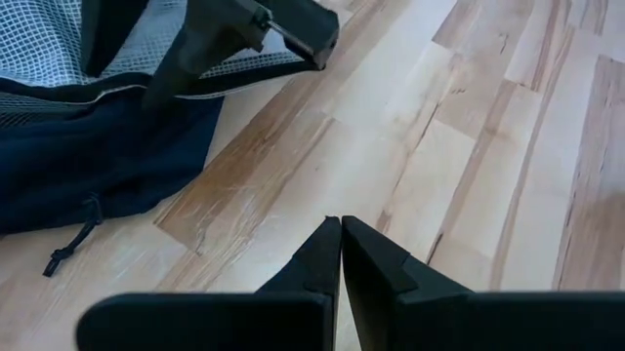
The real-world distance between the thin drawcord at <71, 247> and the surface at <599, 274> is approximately 378 millimeters.
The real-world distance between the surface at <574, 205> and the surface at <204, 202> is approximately 305 millimeters.
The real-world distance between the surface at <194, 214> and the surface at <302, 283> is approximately 185 millimeters.
